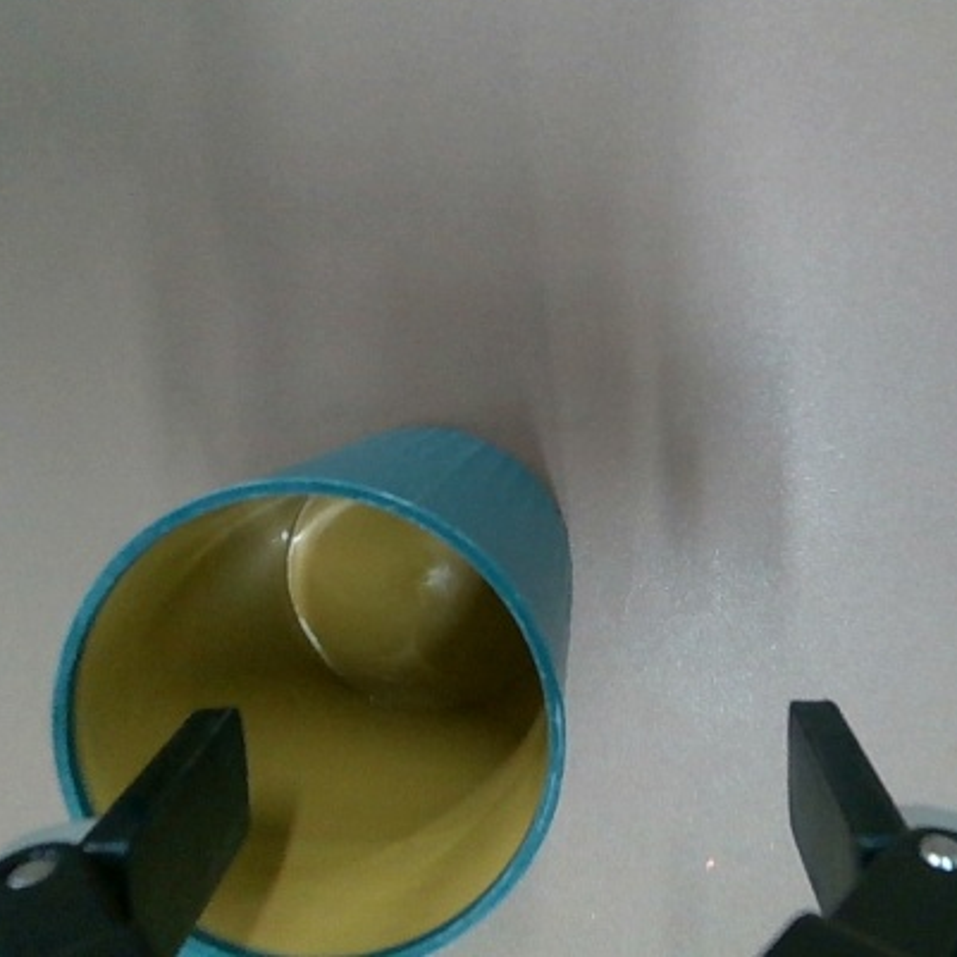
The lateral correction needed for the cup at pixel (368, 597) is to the left.
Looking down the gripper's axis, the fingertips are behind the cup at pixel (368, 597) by 6.4 cm.
